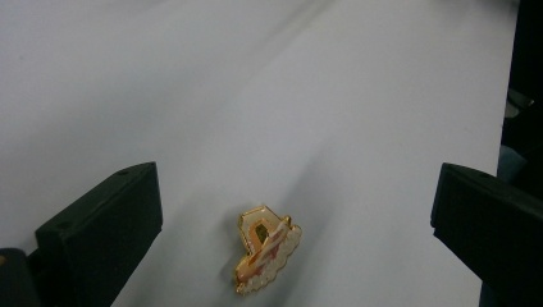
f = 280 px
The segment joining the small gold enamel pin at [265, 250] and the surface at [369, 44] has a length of 6.9 inches.
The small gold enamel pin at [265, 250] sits 4.5 inches from the camera.
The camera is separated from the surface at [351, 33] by 8.2 inches.
